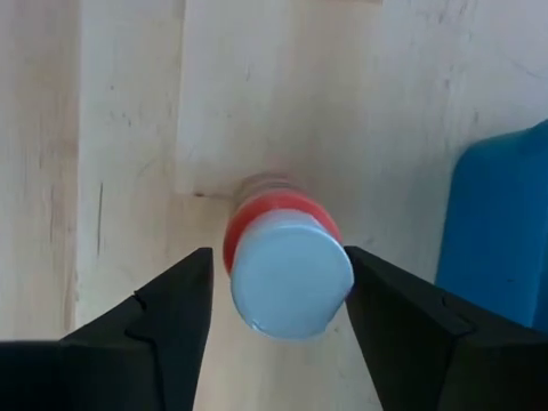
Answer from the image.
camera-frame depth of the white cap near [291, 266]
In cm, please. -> 7.8 cm
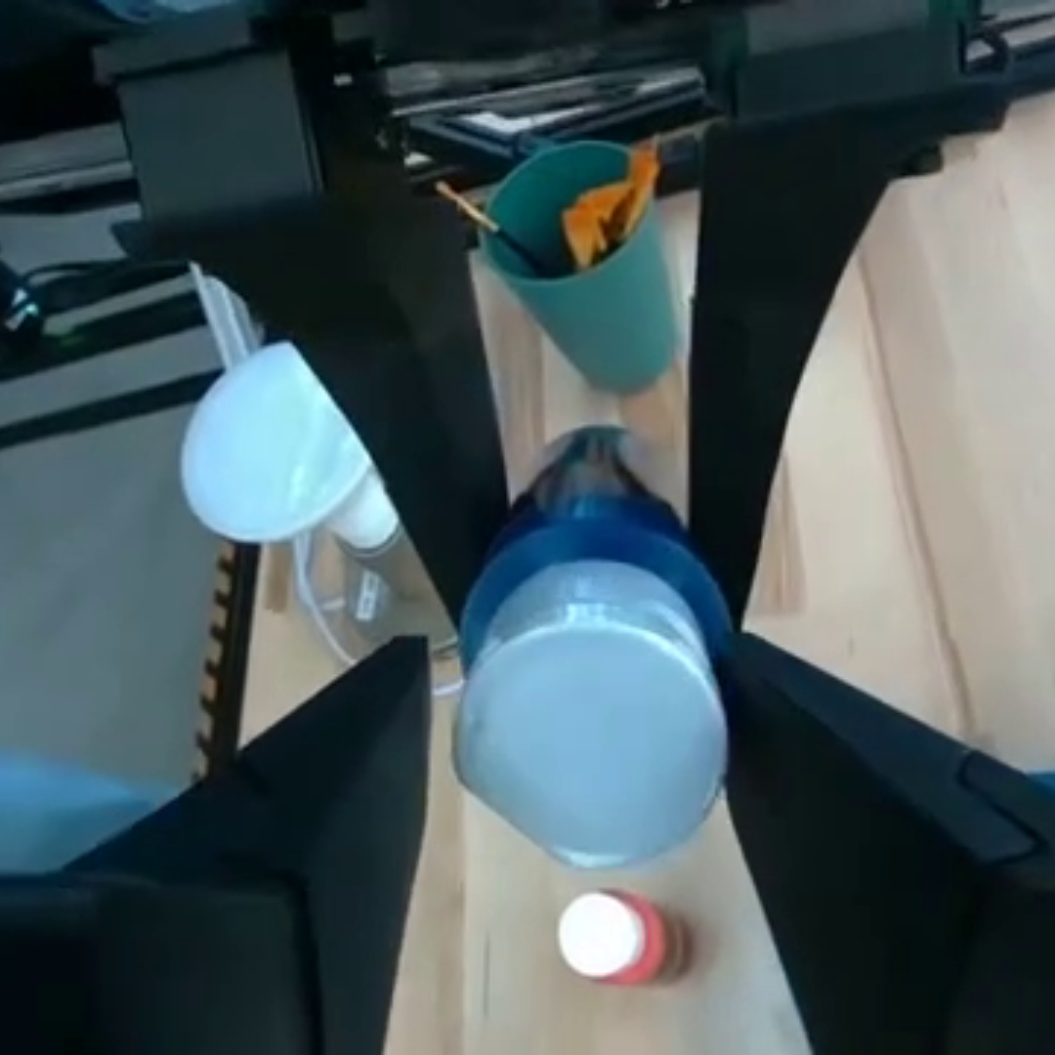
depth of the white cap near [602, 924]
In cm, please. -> 33.5 cm
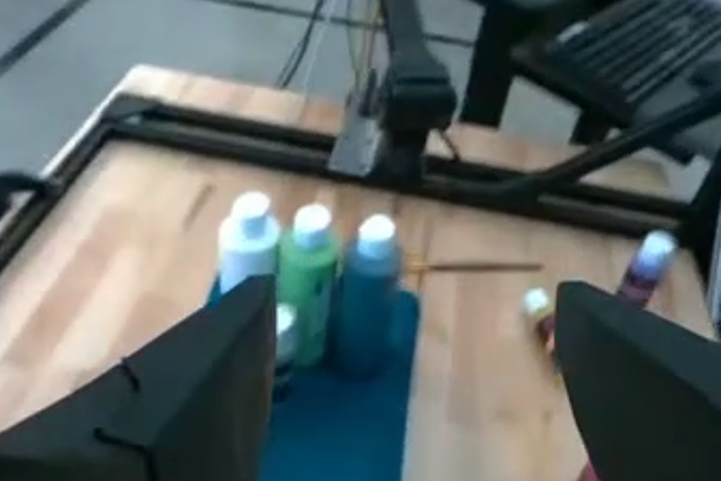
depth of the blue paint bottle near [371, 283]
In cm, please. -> 59.7 cm
